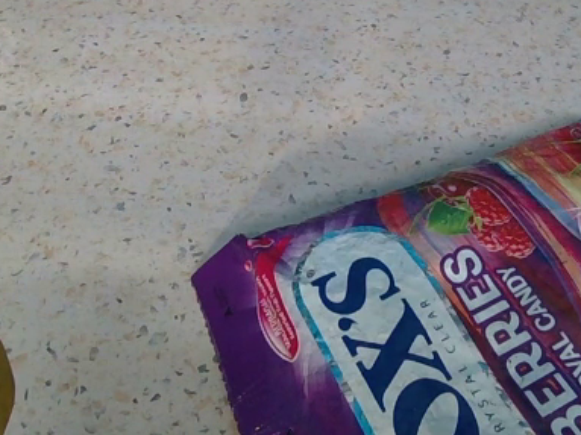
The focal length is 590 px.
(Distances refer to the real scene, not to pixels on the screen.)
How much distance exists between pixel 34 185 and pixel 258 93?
3.73 inches

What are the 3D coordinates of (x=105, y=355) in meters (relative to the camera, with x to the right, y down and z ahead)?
(-0.054, 0.040, 0.176)

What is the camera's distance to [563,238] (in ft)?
0.532

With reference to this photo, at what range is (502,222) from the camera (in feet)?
0.546

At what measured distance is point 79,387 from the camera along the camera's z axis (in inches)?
6.72

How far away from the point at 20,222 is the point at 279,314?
0.103 metres

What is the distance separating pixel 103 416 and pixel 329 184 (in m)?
0.105

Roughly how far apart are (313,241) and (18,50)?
0.592 feet

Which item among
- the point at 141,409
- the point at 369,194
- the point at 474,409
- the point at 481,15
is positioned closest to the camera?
the point at 474,409

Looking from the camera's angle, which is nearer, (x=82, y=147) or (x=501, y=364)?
(x=501, y=364)

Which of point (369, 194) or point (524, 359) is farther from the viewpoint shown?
point (369, 194)

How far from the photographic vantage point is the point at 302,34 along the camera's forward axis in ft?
0.885

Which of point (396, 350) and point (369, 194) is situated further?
point (369, 194)

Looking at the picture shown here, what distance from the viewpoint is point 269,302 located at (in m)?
0.166

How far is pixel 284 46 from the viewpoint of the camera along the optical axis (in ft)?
0.867

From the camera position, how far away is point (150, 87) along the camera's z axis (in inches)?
9.74

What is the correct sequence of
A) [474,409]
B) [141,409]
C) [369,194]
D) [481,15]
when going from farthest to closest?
[481,15] → [369,194] → [141,409] → [474,409]

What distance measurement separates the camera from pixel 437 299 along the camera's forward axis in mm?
155

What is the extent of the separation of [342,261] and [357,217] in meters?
0.017

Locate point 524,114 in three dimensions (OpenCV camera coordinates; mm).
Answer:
(96, -42, 237)

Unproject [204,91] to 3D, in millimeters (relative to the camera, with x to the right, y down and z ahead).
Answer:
(-36, -53, 245)

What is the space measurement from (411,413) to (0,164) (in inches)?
6.75

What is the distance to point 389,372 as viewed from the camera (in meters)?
0.147
